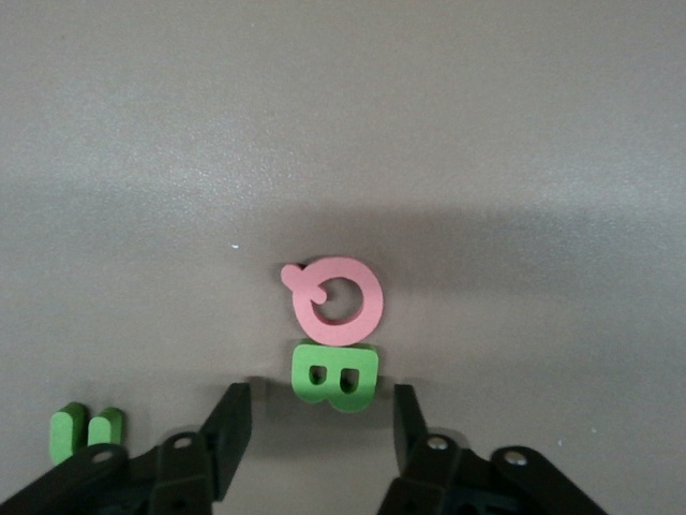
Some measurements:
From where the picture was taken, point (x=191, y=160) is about 15.1 cm away.
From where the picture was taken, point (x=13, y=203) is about 15.3 cm away.
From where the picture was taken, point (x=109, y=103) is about 14.8 cm away.
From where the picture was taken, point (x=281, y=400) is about 16.2 cm away.
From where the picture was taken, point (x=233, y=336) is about 15.9 cm away.
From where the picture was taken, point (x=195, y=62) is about 14.6 cm away.
